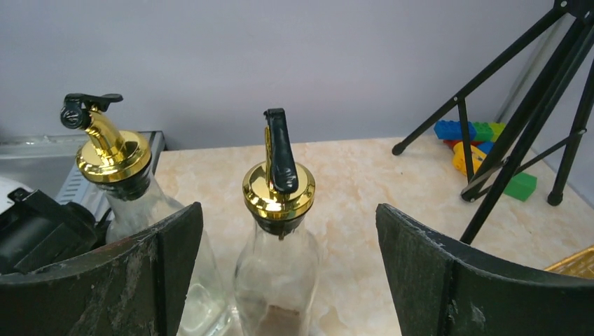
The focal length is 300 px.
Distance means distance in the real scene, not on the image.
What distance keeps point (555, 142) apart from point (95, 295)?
738 mm

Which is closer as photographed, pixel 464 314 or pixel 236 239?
pixel 464 314

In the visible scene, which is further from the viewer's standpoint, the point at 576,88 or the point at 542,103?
the point at 576,88

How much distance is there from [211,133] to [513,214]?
0.540m

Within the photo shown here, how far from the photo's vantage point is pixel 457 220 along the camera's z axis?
1.498 feet

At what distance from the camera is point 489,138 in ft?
1.796

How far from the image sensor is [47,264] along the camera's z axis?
0.842ft

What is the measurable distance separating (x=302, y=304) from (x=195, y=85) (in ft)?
1.451

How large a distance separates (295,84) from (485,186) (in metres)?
0.356

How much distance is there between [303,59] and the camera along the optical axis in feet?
1.692

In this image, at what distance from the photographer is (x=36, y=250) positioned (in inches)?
9.91

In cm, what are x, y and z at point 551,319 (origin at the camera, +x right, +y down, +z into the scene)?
(4.4, 2.6, 5.2)

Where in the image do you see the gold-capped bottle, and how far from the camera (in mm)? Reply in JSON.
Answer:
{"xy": [277, 273], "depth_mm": 174}

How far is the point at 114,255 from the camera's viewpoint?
0.085m

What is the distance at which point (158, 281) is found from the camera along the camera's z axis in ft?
0.329

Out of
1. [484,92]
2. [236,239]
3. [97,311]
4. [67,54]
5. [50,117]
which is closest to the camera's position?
[97,311]

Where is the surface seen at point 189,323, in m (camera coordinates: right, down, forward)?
(-0.106, 0.151, 0.297)

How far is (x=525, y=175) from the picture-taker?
0.486 meters
